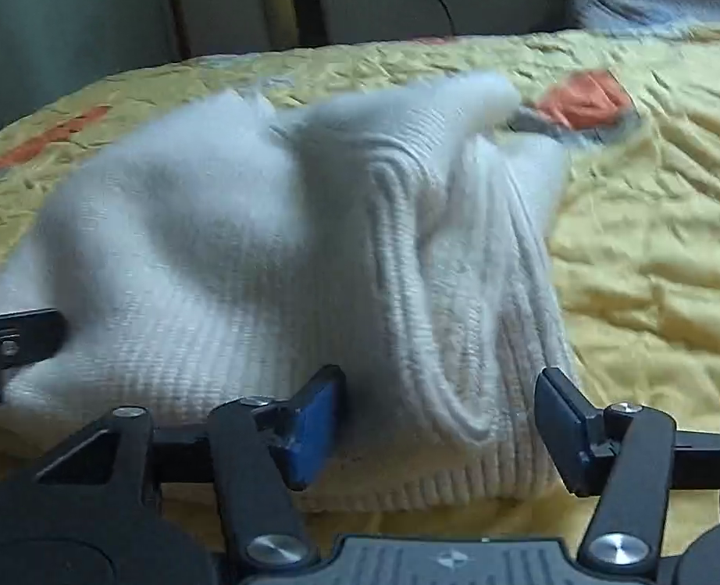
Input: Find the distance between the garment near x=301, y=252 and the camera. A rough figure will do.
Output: about 0.21 metres
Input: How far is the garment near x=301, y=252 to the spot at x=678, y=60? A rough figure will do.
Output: about 0.54 metres
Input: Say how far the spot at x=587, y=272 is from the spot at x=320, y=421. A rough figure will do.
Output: about 0.18 metres
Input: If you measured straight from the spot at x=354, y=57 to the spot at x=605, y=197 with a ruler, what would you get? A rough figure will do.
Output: about 0.48 metres
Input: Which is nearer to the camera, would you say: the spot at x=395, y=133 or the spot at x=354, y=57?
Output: the spot at x=395, y=133
